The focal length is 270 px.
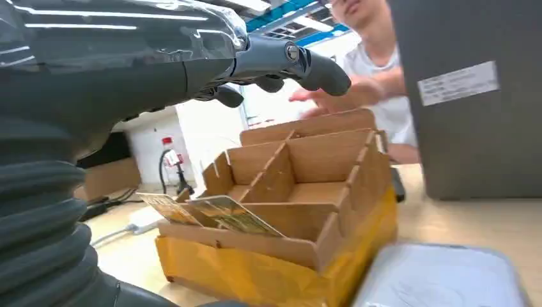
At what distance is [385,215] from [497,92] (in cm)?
16.8

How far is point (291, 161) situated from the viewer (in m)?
0.318

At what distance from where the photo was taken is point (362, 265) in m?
0.210

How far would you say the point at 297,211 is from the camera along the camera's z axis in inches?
8.46

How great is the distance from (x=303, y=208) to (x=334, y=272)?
0.052 metres

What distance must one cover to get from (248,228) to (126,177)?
1.028 m

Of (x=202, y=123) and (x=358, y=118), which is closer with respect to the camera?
(x=358, y=118)

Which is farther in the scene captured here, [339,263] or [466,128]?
[466,128]

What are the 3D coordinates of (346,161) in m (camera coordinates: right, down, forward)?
(0.073, 0.007, 0.281)

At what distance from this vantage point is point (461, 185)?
317 millimetres

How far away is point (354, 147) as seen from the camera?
0.895 feet

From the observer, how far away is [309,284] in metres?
0.178

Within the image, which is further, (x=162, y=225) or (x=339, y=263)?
(x=162, y=225)

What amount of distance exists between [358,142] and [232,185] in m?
0.182

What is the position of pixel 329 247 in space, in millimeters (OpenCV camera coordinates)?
(35, 60, 177)

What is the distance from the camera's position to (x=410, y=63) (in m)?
0.293

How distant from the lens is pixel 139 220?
0.468 metres
